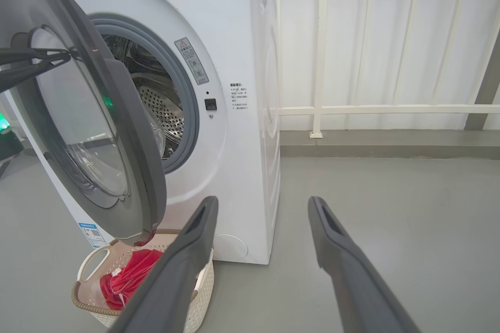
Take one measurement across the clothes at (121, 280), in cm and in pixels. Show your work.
True size ≈ 16.1 cm
Opposite edges: (106, 301), (144, 249)
Size in pixels = sqrt((144 - 106)^2 + (301 - 249)^2) = 64 px
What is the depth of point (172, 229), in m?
0.645
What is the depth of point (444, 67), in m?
1.084
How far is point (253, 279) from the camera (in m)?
0.660
